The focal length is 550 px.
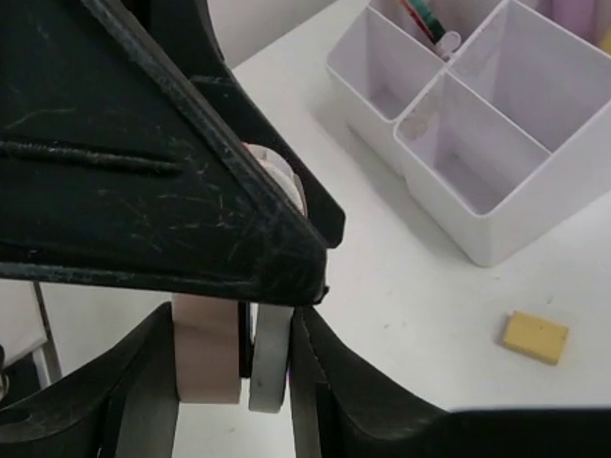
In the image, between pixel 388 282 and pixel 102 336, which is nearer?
pixel 388 282

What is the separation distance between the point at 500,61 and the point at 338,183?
0.15m

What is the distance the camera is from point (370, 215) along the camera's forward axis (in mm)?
431

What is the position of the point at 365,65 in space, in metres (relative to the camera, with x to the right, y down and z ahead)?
(0.048, -0.133, 0.457)

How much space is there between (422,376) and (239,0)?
0.41m

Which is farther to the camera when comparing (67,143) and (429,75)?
(429,75)

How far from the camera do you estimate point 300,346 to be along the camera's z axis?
0.11 m

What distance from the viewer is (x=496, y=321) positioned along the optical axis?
36.4 centimetres

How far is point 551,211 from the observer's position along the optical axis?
361 mm

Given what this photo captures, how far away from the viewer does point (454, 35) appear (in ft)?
1.14

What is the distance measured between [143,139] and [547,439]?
0.09m

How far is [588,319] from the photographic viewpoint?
0.35 m

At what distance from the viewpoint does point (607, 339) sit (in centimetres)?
34.1

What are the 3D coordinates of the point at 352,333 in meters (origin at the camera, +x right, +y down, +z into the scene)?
(0.032, 0.073, 0.387)

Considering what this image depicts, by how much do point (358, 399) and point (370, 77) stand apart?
41.7cm

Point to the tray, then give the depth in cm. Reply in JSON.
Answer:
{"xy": [585, 140], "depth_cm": 31.2}

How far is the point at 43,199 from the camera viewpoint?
103mm

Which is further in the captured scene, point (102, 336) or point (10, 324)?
point (10, 324)
